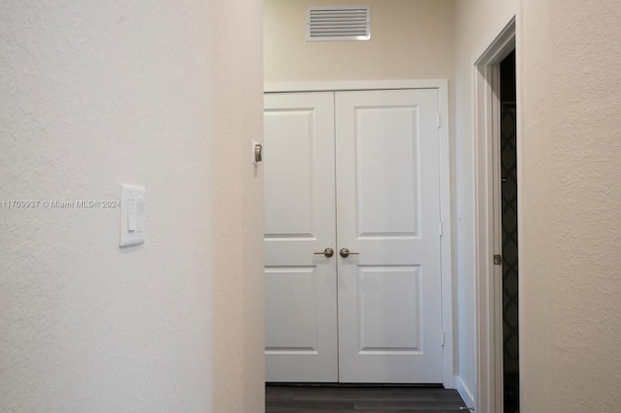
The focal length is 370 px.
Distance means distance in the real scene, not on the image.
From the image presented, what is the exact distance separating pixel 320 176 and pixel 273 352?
1275 mm

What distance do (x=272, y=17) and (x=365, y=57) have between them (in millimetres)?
717

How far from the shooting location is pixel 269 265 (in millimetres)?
2643

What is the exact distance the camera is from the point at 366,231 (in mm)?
2615

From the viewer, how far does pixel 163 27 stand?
752 millimetres

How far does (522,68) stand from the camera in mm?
1461

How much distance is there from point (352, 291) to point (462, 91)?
1.51 m

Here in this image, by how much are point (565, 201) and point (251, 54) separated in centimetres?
125

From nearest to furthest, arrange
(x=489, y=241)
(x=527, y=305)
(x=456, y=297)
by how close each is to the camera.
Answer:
(x=527, y=305) → (x=489, y=241) → (x=456, y=297)

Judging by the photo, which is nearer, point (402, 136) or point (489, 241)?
point (489, 241)

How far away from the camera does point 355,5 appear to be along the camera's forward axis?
2.59 meters

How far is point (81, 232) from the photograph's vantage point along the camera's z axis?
497mm

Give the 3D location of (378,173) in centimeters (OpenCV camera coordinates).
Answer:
(47, -23, 260)

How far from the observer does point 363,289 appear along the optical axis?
2.61m

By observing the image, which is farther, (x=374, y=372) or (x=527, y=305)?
(x=374, y=372)

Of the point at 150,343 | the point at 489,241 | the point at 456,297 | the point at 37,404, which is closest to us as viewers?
the point at 37,404

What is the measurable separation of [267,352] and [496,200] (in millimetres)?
1794

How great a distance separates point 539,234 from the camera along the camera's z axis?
4.39 ft

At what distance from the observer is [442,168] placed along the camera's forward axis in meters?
2.57

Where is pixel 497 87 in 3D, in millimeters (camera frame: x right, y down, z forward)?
(1041, -664, 2088)

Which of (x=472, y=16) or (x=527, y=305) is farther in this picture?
(x=472, y=16)

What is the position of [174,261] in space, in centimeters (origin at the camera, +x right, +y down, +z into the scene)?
(-29, 12, 81)

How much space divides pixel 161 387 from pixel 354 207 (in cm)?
200
